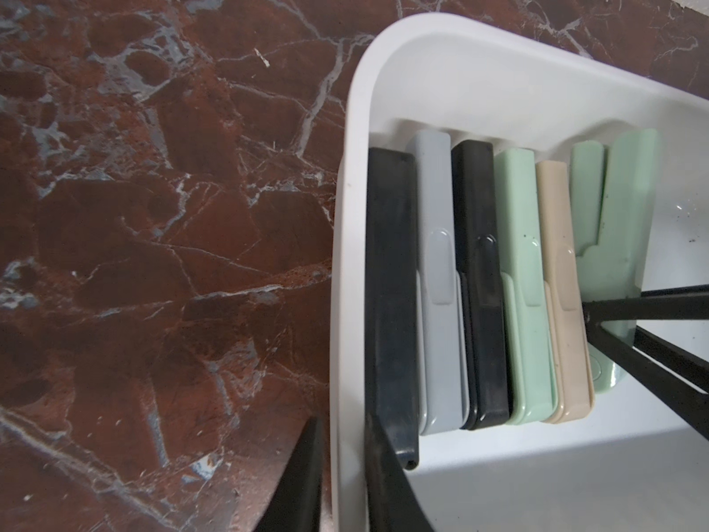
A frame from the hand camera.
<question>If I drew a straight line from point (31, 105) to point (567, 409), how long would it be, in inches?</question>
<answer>11.9 inches.</answer>
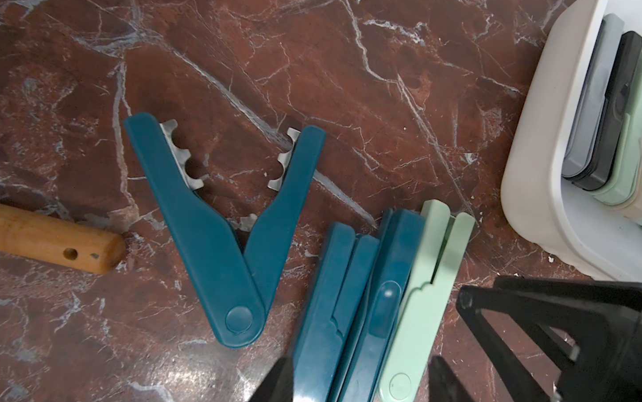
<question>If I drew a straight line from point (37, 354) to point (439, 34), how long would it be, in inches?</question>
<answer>13.8 inches.</answer>
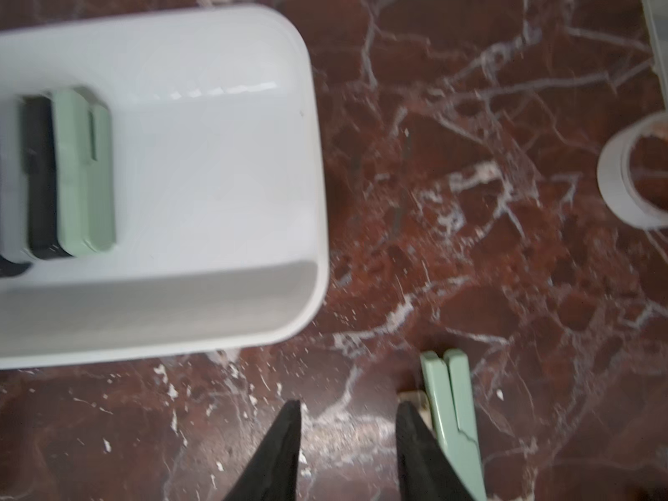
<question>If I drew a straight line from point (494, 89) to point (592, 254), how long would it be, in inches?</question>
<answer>7.0 inches.</answer>
